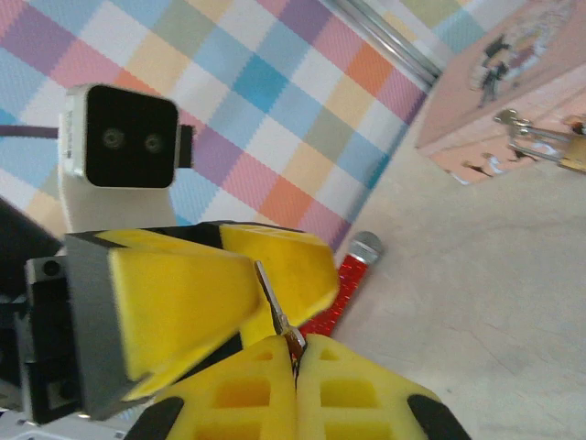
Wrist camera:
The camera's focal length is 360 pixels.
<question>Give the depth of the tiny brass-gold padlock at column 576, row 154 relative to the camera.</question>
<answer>32.8 centimetres</answer>
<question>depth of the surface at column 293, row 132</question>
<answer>74.6 centimetres</answer>
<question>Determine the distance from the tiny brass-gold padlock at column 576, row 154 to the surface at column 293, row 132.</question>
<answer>50.5 centimetres</answer>
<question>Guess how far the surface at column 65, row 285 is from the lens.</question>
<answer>13.9 centimetres</answer>
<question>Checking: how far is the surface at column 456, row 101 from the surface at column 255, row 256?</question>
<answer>39.7 centimetres</answer>
